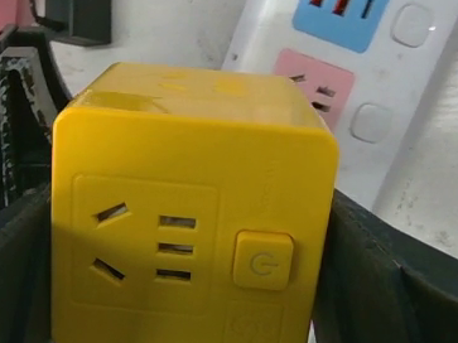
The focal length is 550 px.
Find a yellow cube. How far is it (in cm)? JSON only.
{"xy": [196, 151], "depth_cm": 10.6}
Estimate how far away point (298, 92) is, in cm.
14.2
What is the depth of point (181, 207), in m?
0.109
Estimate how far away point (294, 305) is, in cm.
11.3
